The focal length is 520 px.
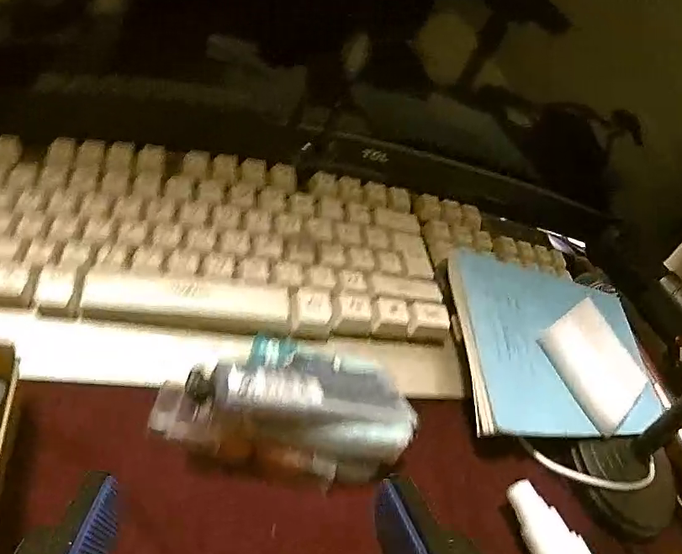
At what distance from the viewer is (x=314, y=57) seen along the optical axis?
28.6cm

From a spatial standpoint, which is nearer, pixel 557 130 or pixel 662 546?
pixel 662 546

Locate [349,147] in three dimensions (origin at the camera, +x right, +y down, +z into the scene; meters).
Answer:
(0.007, -0.085, 0.335)

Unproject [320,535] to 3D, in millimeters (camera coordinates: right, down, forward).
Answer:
(-6, 110, 202)

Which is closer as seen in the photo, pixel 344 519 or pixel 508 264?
pixel 344 519

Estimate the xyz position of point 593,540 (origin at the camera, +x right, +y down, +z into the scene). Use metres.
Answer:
(0.154, 0.142, 0.248)

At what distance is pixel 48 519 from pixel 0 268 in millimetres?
125

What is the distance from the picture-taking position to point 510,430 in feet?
0.85

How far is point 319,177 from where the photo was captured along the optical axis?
1.121 feet

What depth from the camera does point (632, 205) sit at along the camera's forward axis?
1.364 ft

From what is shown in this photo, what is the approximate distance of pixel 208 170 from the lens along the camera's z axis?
1.026 ft

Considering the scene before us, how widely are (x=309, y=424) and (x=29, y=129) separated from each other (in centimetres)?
24.0

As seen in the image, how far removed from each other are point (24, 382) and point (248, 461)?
0.366 feet

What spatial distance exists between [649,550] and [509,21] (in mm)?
335

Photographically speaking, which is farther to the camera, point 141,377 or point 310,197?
point 310,197

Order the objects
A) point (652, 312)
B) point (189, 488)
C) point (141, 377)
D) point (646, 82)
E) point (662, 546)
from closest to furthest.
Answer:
point (189, 488) → point (141, 377) → point (662, 546) → point (646, 82) → point (652, 312)

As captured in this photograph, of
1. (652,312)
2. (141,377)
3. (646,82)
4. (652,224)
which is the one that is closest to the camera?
(141,377)

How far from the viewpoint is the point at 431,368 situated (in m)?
0.30

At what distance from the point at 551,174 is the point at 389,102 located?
0.15 metres

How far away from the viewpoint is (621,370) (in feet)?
1.01

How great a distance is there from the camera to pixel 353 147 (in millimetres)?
336

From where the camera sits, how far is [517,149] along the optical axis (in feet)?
1.18

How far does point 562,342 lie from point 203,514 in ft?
0.76
